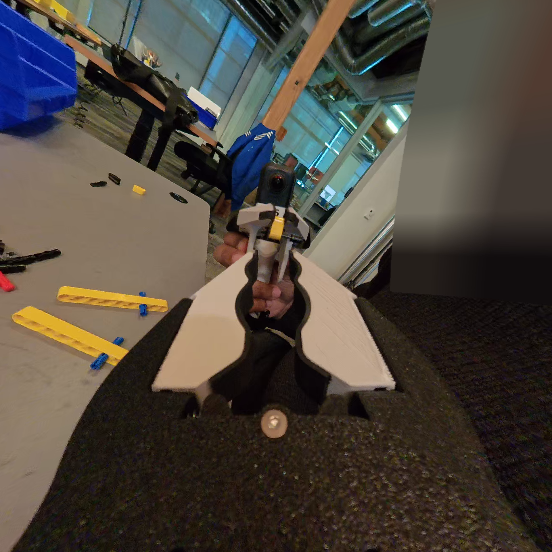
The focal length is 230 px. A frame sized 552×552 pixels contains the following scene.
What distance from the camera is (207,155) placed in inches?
85.23

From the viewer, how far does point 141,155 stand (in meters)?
1.413

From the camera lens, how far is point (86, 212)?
0.802 ft

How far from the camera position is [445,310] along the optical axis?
193mm

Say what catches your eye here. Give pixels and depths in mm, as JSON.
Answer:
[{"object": "blue bin", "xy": [30, 68], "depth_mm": 357}, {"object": "grey table", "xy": [119, 233], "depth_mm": 251}]

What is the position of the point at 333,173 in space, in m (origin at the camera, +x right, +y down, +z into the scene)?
(0.935, -1.668, 3.758)

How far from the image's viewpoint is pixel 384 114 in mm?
3595

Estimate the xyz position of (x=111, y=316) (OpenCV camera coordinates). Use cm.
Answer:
(-12.1, 3.0, 17.0)

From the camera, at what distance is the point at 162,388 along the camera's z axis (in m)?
0.063

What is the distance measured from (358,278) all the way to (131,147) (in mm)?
2747

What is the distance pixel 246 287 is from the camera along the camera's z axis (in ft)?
0.331

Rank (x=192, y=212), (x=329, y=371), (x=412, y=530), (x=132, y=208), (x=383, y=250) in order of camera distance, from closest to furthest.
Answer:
1. (x=412, y=530)
2. (x=329, y=371)
3. (x=132, y=208)
4. (x=192, y=212)
5. (x=383, y=250)

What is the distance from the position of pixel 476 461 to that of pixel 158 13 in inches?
300.61

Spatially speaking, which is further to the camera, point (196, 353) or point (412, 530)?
point (196, 353)

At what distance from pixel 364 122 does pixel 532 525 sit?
4.256 m

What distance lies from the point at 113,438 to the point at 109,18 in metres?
7.640

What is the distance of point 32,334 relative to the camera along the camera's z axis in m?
0.132
